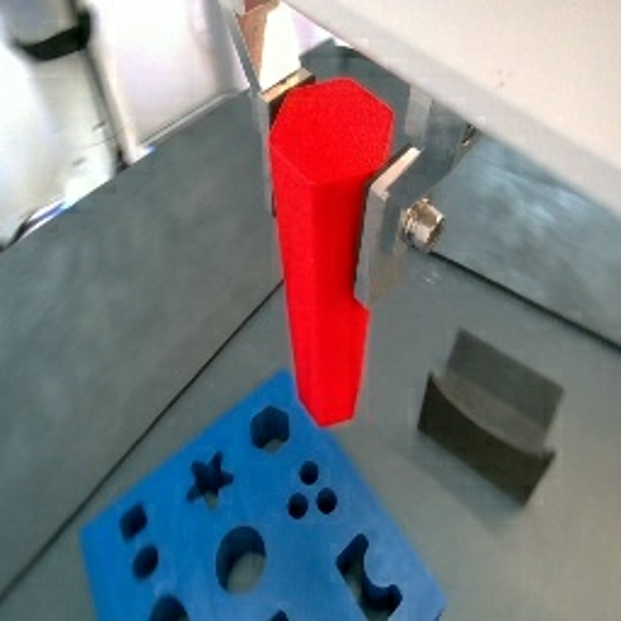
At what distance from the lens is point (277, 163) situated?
0.412 feet

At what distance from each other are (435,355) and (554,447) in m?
0.148

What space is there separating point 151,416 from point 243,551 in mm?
173

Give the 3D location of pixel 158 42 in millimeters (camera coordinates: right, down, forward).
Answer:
(-343, -484, 896)

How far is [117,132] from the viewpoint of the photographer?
538 millimetres

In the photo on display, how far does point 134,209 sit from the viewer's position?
1.520 feet

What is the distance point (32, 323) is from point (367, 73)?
57.8cm

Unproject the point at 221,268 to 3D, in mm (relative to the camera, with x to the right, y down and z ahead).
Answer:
(-111, -46, 522)

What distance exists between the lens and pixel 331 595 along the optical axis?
0.303 meters

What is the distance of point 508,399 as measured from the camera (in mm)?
437

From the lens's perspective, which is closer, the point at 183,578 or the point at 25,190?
the point at 183,578

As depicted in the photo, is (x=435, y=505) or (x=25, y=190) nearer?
(x=435, y=505)

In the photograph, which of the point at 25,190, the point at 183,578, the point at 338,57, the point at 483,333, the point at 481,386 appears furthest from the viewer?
the point at 25,190

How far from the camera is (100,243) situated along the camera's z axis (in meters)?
0.437

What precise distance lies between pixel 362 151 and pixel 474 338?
39.2cm

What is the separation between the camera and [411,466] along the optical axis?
0.412 m

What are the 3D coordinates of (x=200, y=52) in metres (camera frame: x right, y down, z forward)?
(-0.269, -0.512, 0.986)

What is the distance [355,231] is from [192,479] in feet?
0.984

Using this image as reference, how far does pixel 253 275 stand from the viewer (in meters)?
0.549

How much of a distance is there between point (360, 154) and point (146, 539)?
1.072 feet

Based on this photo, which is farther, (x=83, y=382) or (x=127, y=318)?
(x=127, y=318)

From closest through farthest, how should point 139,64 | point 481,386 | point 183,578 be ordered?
point 183,578 → point 481,386 → point 139,64

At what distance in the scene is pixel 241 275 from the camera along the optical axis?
538 mm
